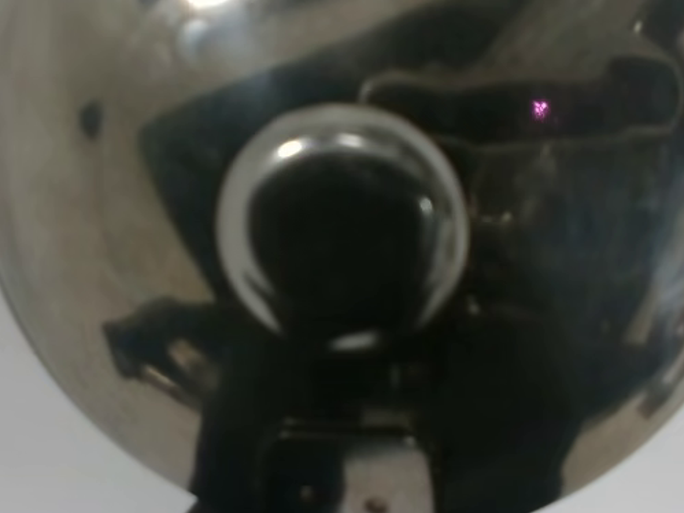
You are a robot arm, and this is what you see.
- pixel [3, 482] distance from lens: 13.2 inches
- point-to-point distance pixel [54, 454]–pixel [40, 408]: 0.8 inches
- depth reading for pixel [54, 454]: 13.7 inches
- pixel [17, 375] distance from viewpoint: 13.8 inches
